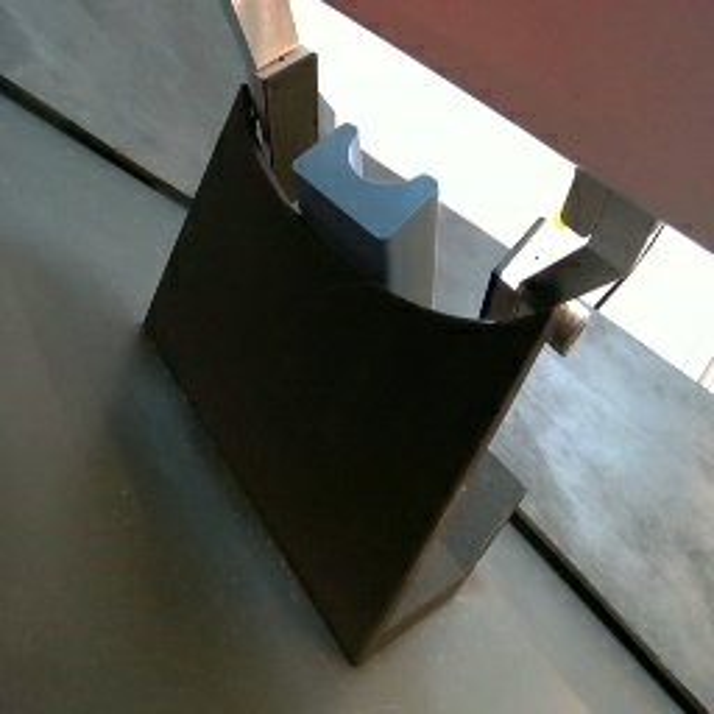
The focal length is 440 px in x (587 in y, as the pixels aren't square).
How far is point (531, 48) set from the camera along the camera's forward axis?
6.4 centimetres

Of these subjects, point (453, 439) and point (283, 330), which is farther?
point (283, 330)

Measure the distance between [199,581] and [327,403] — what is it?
0.044 m

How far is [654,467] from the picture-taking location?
1.031ft

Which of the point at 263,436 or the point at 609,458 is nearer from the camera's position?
the point at 263,436

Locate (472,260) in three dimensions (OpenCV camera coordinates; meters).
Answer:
(0.125, -0.075, 0.441)

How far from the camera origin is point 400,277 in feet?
0.366

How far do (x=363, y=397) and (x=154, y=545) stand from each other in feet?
0.174

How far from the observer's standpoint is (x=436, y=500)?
0.097 m

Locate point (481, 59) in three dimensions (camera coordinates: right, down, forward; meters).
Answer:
(0.021, -0.036, 0.070)

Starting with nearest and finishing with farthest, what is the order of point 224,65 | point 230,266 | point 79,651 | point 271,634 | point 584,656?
1. point 79,651
2. point 271,634
3. point 230,266
4. point 584,656
5. point 224,65

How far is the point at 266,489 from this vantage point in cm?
12.3

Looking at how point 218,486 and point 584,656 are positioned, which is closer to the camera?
point 218,486

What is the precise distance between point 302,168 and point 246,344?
0.043m

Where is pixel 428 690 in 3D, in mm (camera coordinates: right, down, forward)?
(20, 64, 112)

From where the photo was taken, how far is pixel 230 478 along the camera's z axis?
0.126m

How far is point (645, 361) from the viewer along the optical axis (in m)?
0.372

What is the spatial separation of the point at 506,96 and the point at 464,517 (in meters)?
0.134

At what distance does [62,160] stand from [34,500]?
22.9 centimetres

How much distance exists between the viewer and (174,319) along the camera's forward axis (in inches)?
6.06

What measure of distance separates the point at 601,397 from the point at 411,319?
30.9 centimetres

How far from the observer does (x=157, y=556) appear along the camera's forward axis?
0.291ft

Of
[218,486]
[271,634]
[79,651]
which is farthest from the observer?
[218,486]
